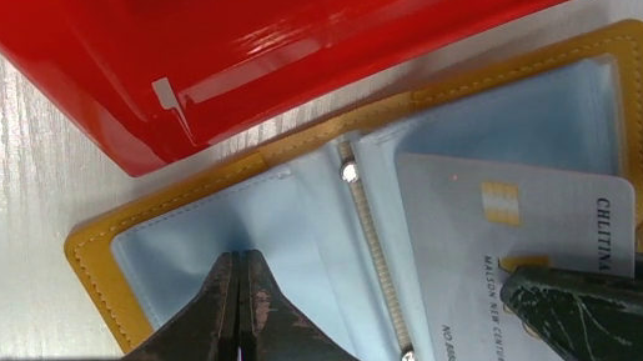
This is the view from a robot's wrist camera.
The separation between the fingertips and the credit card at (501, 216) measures 6.7 centimetres.
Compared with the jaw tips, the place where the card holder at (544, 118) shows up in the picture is higher.
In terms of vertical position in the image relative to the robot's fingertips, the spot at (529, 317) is further down.
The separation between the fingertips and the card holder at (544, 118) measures 9.2 centimetres.
